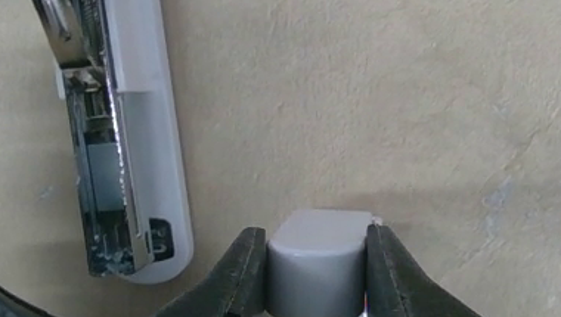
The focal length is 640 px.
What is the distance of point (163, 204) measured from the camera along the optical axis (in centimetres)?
20.5

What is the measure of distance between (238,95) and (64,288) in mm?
95

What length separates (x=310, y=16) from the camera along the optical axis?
0.201 m

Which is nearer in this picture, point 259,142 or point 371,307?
point 371,307

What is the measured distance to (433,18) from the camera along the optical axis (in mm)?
193

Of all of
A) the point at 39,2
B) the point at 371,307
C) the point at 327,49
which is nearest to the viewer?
the point at 371,307

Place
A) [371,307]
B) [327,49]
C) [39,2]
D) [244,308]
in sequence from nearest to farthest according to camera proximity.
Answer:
[244,308], [371,307], [39,2], [327,49]

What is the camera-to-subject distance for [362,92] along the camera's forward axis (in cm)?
20.0

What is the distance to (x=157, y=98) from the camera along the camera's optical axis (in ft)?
0.671

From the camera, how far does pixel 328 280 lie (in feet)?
0.444

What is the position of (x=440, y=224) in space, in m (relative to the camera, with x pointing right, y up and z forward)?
(0.051, -0.021, 0.200)

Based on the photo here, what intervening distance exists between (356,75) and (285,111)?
0.083 feet

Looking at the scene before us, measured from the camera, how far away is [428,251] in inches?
7.94

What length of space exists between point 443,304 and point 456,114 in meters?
0.110

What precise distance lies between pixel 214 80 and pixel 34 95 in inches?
2.54

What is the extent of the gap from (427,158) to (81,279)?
0.418ft

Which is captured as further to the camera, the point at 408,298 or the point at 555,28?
the point at 555,28

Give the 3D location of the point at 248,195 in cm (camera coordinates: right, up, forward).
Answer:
(-1.0, -1.2, 21.3)

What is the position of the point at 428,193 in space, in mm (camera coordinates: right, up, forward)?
(47, -11, 199)

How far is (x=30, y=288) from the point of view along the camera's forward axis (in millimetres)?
235

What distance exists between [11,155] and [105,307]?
0.063 metres

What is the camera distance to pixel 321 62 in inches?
7.95
